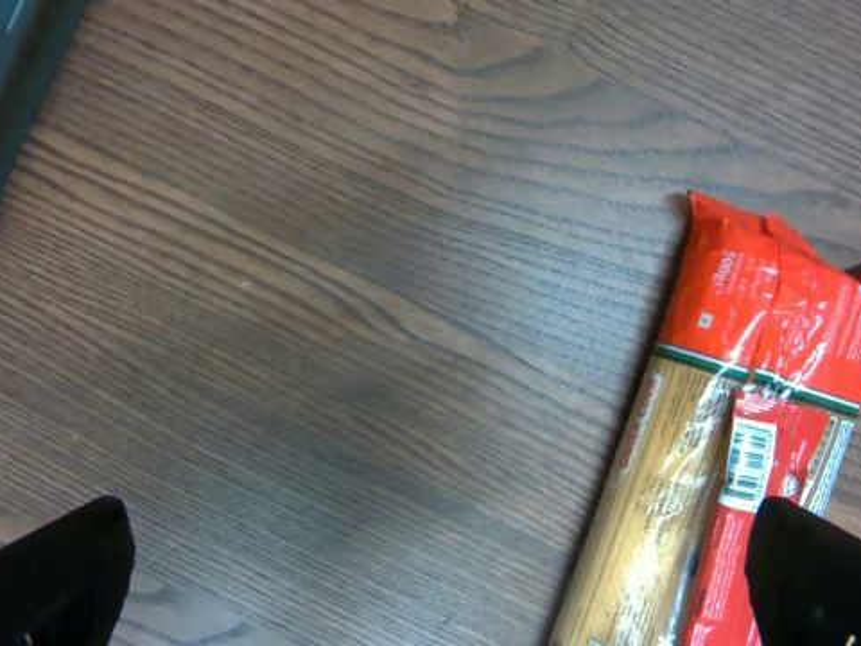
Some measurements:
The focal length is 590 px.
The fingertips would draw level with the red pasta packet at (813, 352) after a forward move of 11.9 centimeters.
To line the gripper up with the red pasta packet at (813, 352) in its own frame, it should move 14.3 centimeters to the right and 3.2 centimeters down.
